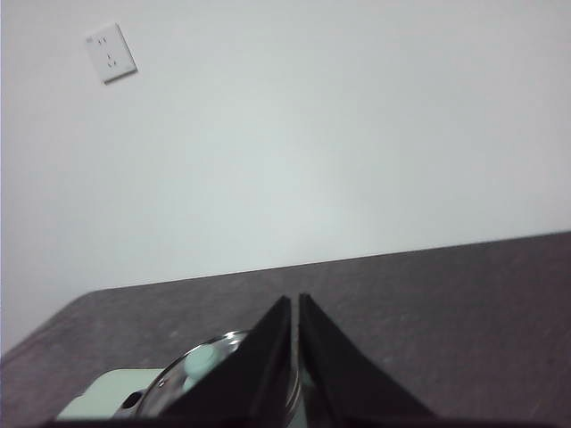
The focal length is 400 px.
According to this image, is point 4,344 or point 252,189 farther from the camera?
point 4,344

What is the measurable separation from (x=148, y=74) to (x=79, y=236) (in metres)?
0.471

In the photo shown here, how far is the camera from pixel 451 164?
0.684m

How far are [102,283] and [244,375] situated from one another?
3.603ft

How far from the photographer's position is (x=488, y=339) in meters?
0.511

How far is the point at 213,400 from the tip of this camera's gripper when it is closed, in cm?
5.5

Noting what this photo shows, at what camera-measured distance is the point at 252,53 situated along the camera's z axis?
2.329 feet

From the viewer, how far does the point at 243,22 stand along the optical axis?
27.36 inches

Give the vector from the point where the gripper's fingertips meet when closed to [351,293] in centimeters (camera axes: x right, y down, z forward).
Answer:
(10.0, 11.1, 57.2)

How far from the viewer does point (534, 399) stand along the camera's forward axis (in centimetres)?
41.8

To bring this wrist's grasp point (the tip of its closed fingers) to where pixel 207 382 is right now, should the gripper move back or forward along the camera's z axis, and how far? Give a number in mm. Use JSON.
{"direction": "back", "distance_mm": 47}

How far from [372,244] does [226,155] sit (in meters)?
0.340

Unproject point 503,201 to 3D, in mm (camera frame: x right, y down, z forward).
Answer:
(358, -18, 686)

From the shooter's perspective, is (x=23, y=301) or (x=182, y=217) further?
(x=23, y=301)

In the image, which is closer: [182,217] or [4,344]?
[182,217]

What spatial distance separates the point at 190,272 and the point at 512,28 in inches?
30.90

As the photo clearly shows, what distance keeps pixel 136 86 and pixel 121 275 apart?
1.575 feet

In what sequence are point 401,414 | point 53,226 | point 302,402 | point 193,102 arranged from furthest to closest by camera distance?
point 53,226, point 193,102, point 302,402, point 401,414

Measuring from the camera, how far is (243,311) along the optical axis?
2.463 feet

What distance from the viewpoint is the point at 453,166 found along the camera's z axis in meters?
0.685

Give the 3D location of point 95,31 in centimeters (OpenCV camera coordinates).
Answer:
(-38.1, -35.1, 78.3)

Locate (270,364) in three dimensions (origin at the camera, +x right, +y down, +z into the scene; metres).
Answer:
(-0.004, 0.031, 0.083)

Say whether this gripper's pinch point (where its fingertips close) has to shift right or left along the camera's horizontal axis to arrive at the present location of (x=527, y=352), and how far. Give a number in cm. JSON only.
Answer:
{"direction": "right", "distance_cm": 27.5}

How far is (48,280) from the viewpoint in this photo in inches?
43.70

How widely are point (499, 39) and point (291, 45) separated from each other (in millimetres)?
321

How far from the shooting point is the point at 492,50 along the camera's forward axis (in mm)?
603

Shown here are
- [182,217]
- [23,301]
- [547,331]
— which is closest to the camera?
[547,331]
